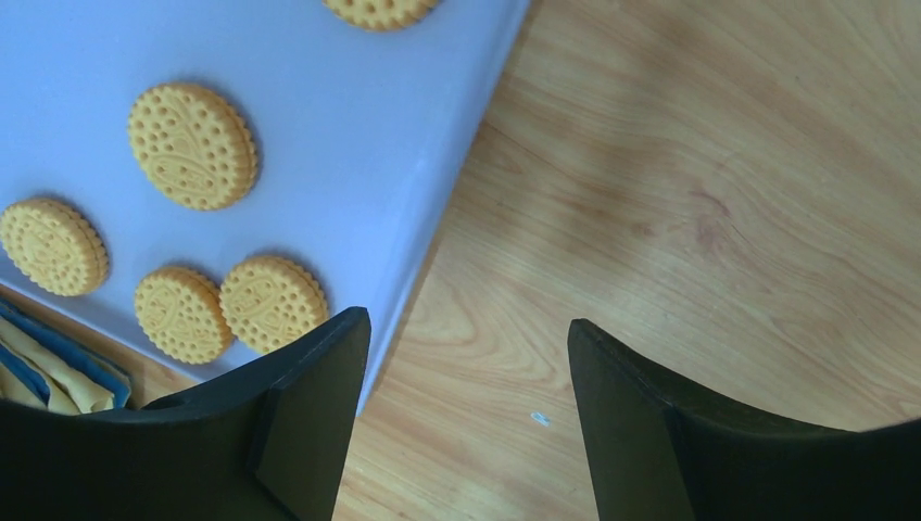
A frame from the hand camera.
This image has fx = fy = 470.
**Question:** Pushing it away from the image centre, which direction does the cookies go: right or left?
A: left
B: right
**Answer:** A: left

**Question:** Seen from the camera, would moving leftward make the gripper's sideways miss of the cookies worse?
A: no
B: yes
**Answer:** A: no

